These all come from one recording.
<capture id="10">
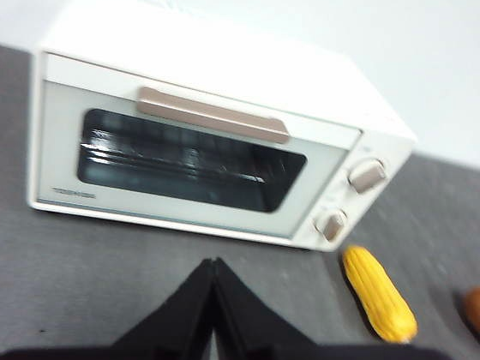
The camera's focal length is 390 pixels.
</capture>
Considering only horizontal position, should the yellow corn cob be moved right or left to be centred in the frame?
left
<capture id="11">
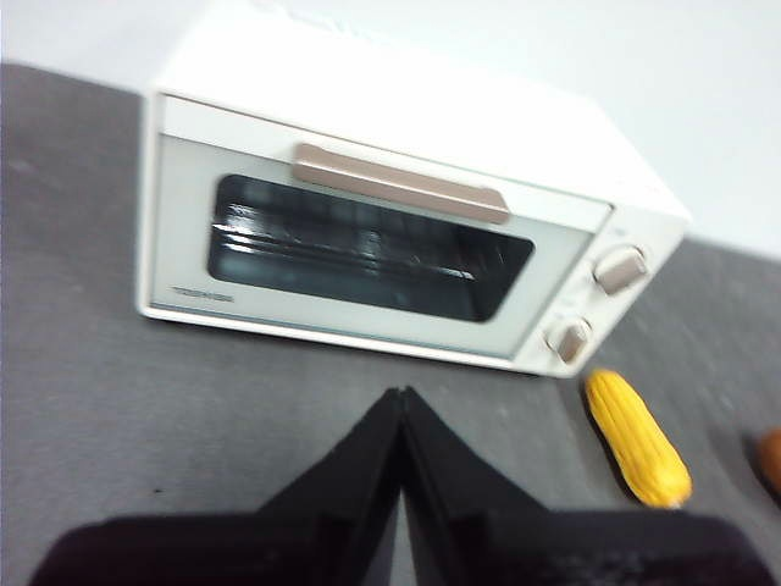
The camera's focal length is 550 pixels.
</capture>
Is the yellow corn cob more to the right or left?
right
